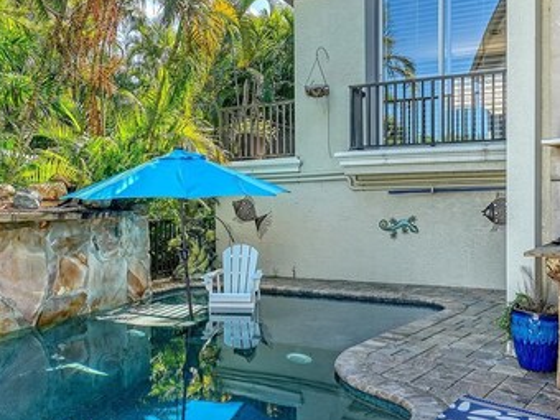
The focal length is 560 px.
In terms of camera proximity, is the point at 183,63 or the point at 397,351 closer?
the point at 397,351

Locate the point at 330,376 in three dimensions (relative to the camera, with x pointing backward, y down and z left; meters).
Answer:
(-5.41, 1.61, -0.48)

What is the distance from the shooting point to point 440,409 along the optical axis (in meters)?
4.26

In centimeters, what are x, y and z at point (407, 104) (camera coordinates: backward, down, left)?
(-992, -186, -225)

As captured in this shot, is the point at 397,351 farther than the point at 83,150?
No

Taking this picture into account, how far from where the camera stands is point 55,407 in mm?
4797

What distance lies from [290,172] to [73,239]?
15.6 ft

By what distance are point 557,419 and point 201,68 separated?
8744 mm

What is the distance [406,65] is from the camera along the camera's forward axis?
10.4 metres

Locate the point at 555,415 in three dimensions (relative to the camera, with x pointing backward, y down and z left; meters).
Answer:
(-4.17, 1.53, -2.05)

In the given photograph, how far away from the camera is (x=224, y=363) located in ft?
19.6

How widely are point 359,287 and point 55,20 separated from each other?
24.8ft

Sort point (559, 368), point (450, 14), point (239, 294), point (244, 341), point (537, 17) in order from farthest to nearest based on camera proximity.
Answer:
1. point (450, 14)
2. point (239, 294)
3. point (244, 341)
4. point (537, 17)
5. point (559, 368)

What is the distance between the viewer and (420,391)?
15.2ft

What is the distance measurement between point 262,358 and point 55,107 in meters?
6.30

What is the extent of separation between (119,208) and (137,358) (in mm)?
3600

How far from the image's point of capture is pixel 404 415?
437 cm

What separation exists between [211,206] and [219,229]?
58 cm

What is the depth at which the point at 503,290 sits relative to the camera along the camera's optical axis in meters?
9.48

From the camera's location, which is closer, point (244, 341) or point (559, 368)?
point (559, 368)

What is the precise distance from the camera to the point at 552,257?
190 inches

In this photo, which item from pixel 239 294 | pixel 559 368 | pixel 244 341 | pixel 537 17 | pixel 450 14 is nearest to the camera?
pixel 559 368

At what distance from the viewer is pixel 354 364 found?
17.6ft
